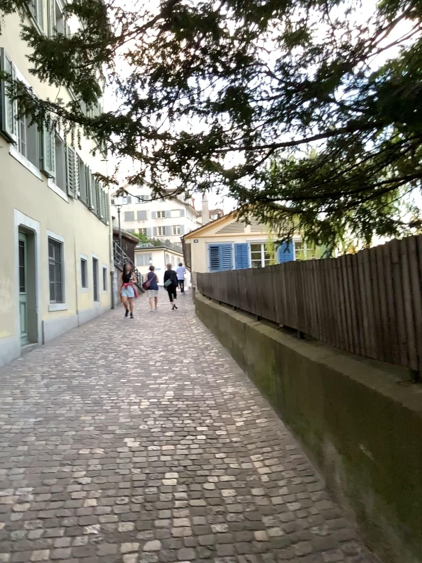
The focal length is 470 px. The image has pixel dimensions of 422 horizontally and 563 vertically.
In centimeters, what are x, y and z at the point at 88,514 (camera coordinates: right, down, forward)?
(-70, 137, 268)

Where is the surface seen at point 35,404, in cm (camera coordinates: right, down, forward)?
(-175, 129, 468)

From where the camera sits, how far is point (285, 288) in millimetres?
4215

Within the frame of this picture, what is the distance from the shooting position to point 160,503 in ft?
9.23

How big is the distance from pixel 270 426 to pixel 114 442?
1307 mm

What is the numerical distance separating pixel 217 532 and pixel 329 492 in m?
0.72

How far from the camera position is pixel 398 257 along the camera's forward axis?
2.16m

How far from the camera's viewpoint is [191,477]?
10.4ft

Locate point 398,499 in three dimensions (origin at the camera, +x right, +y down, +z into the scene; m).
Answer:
(0.77, 0.91, 1.91)

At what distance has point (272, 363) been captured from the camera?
4328mm

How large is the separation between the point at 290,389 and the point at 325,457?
0.87 meters

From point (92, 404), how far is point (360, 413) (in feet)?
10.3

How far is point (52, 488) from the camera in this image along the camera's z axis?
9.82 feet

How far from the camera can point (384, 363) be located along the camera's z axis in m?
2.34

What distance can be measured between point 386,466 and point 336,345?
1119mm

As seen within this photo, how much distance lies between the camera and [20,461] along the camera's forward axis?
3.40m

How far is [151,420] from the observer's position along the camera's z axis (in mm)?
4289
